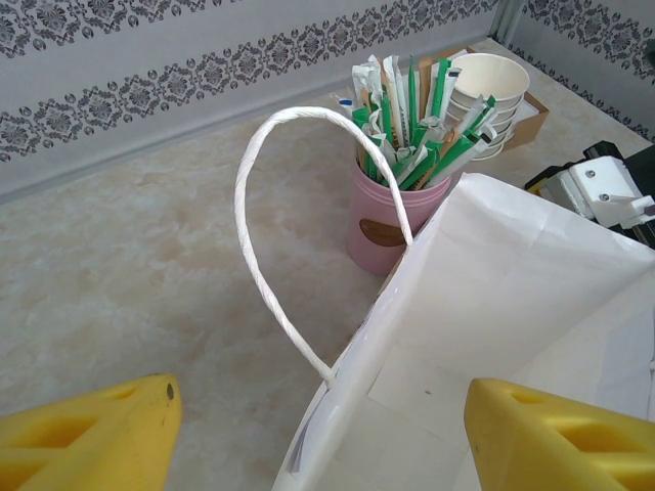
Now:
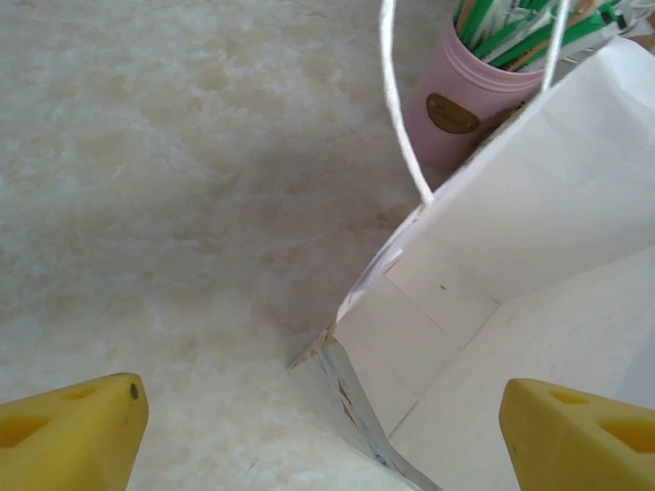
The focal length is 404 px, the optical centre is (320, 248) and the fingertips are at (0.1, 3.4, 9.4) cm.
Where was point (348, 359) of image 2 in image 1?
out of view
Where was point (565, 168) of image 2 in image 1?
[480, 270]
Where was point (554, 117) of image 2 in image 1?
[451, 234]
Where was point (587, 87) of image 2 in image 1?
[463, 209]
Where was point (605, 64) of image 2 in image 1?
[466, 192]
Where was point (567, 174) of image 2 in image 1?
[486, 275]
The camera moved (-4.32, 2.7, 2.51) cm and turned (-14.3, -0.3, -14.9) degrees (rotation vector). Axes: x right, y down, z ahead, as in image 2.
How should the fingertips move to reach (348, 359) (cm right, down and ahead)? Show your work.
In image 1: out of view, so can't triangulate
Estimated depth ≈ 13.3 cm
Right of the camera = (x - centre x) × depth / focal length = (348 - 320) × 13.3 / 404 = 0.9 cm
Down from the camera = (y - centre y) × depth / focal length = (359 - 248) × 13.3 / 404 = 3.7 cm
Offset = (right, down, depth) - fingertips = (0.9, 3.7, 13.3) - (0.1, 3.4, 9.4) = (0.8, 0.3, 3.9) cm
Between the fingers? no
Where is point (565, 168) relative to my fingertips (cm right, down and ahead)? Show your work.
In image 1: (480, 270)
Lens distortion: small
Without the rotation = (480, 270) rotated by (14.3, 0.3, 14.9) degrees = (485, 211)
Disparity in x = 485 - 565 = -80 px
Pixels from centre = 485 - 320 = 165 px
Depth = (focal length × move right - pixels from centre × move ahead) / disparity = (404 × (-4.32) - 165 × 2.51) / (-80) = (-1745.28 - 414.15) / (-80) = -2159.43 / (-80) = 27.0 cm
Right of the camera ≈ 16.6 cm
Down from the camera ≈ -5.5 cm
Offset = (right, down, depth) - fingertips = (16.6, -5.5, 27.0) - (0.1, 3.4, 9.4) = (16.5, -8.9, 17.6) cm
Between the fingers? no
